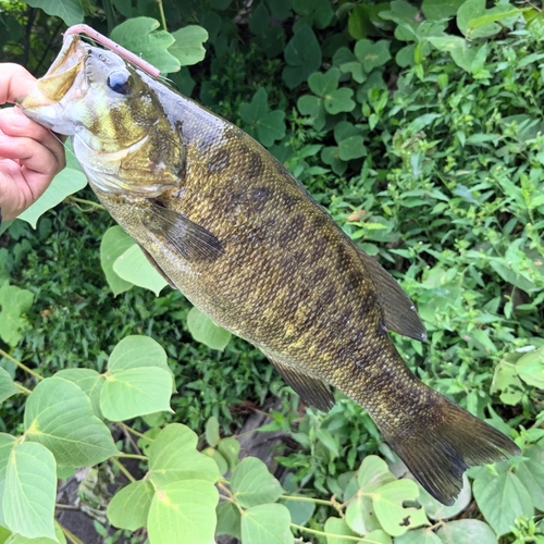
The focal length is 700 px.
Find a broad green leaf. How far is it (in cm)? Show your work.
Position in the image: (31, 491)
Endpoints: (28, 442), (31, 538)
Span in pixels = √((31 − 28)² + (538 − 442)²) = 96 px
Real span ≈ 9.5 cm
Distance = focal length × real span ÷ span in pixels = 700 × 9.5 ÷ 96 = 69.3 cm
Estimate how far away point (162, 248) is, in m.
0.744
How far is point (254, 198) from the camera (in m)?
0.731
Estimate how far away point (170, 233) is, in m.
0.726
